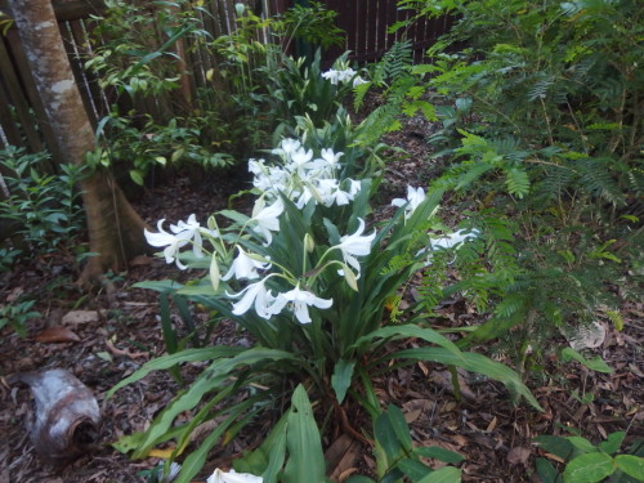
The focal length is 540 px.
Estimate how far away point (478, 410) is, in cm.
105.3
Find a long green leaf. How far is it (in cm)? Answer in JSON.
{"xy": [204, 388], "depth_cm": 93.1}
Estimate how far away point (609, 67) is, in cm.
73.2
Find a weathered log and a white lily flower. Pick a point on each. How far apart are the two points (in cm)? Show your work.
Weathered log: pixel (61, 415), depth ≈ 105.3 cm
White lily flower: pixel (179, 238), depth ≈ 86.1 cm
Offset across the image ≈ 44.0 cm
Depth offset = 105.3 − 86.1 = 19.2 cm
Total distance = √(offset across the image² + depth offset²) = √(44.0² + 19.2²) = 48.0 cm
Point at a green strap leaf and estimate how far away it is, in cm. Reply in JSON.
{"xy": [472, 366], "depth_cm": 90.2}
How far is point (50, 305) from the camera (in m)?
1.451
